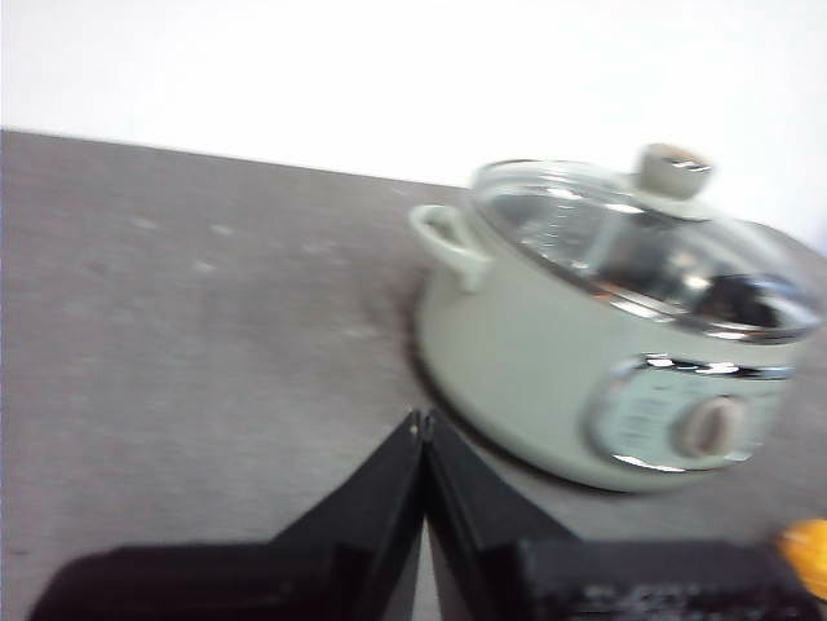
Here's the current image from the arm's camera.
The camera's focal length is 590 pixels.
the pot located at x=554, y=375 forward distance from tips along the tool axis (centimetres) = 18.4
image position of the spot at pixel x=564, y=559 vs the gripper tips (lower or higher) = lower
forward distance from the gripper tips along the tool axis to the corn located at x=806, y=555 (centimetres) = 16.1
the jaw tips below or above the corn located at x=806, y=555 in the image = above
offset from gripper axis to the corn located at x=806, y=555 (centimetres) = 22.8 right, 18.7 down
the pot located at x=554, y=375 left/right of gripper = right
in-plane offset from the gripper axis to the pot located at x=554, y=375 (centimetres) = 7.5 right, 7.9 down
